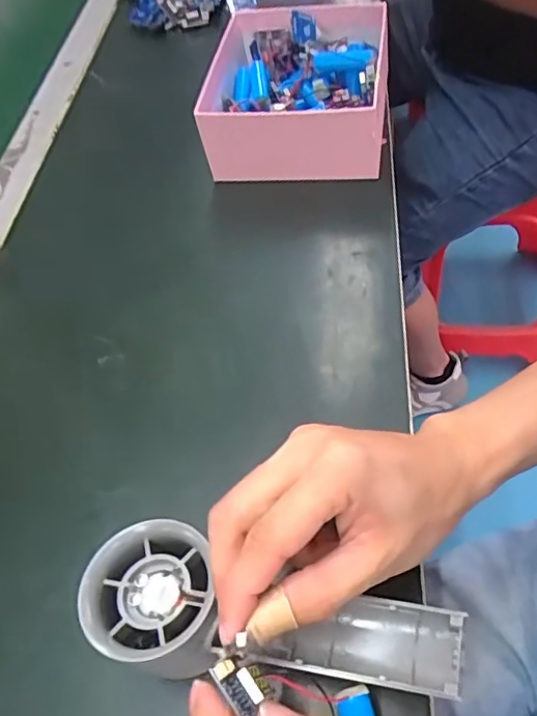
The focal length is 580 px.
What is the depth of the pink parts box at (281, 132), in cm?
51.4
